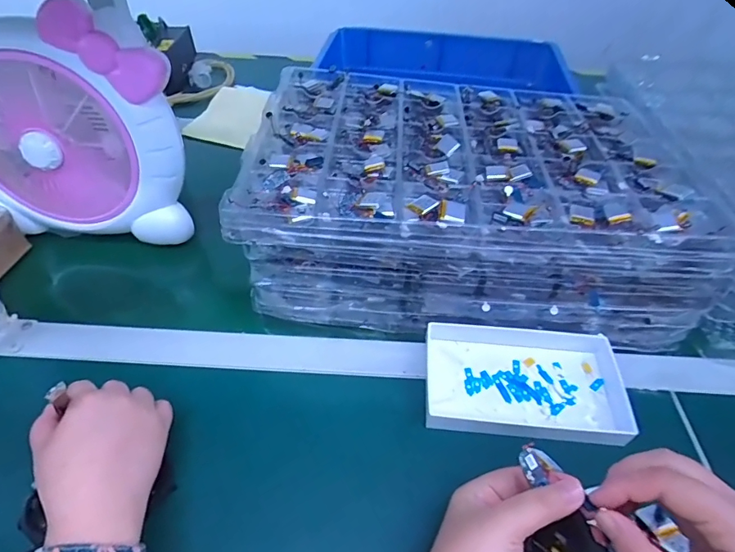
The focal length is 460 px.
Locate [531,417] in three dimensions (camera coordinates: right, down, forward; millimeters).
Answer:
(148, 127, 417)

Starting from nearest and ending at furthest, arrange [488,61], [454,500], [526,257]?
[454,500] → [526,257] → [488,61]

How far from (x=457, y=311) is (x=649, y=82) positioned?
1.640 ft

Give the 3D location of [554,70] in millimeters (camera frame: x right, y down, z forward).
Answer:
(350, -384, 856)

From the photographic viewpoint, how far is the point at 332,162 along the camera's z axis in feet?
1.548

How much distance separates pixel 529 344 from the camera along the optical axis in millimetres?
463

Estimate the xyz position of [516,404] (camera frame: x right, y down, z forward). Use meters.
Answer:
(0.137, 0.118, 0.426)

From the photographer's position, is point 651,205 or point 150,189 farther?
point 150,189

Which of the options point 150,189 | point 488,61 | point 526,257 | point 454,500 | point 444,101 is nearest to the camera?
point 454,500

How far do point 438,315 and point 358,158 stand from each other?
18.1cm

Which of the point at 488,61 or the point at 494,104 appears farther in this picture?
the point at 488,61

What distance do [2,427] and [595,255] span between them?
543mm

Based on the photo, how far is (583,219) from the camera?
0.407 m

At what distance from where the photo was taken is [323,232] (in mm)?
398

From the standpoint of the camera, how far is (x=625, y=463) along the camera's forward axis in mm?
277

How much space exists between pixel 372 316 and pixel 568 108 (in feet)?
1.204

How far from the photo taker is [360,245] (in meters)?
0.409

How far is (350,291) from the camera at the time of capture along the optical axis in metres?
0.457

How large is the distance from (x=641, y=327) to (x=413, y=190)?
0.260 m

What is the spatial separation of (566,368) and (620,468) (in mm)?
183

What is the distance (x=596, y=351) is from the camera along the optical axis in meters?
0.458

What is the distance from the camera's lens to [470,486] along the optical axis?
1.025 ft

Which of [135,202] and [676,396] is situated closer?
[676,396]
